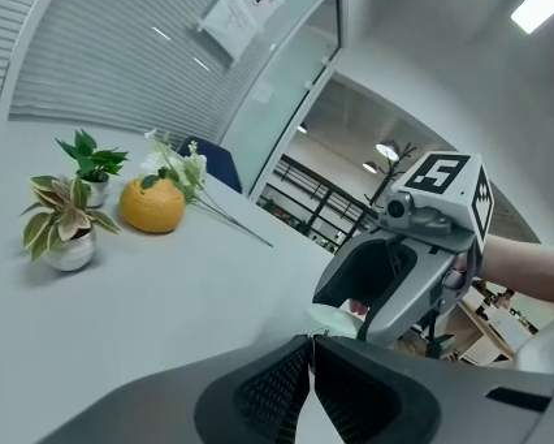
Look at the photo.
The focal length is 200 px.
depth of the tape seen at (336, 320): 12.3 centimeters
the spot at pixel (414, 302) z distance from camera: 10.6 centimeters
the spot at pixel (386, 90) depth estimate: 176.0 centimeters
est. distance the tape seen at (336, 320) to the spot at pixel (416, 82): 269.0 centimeters
closest to lens, the spot at pixel (371, 288) or the spot at pixel (234, 235): the spot at pixel (371, 288)
the spot at pixel (200, 231) camera depth: 36.1 centimeters
d(the spot at pixel (386, 90), the spot at pixel (371, 288)): 245.2 centimeters
